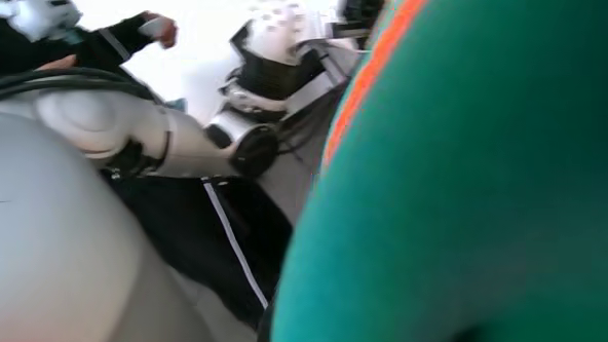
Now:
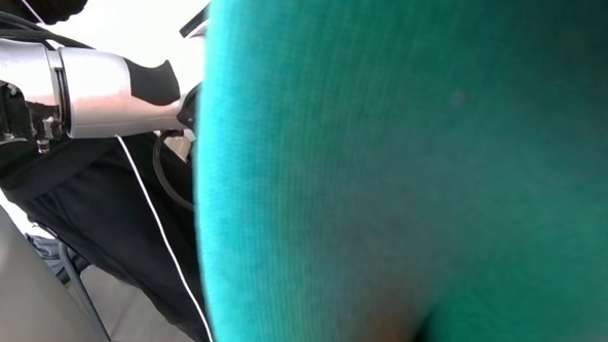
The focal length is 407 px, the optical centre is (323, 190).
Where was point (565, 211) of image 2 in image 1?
out of view
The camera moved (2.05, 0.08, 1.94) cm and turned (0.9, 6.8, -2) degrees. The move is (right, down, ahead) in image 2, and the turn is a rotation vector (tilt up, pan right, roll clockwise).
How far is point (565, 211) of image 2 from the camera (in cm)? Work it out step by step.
In image 1: out of view, so can't triangulate
Depth: about 5.7 cm
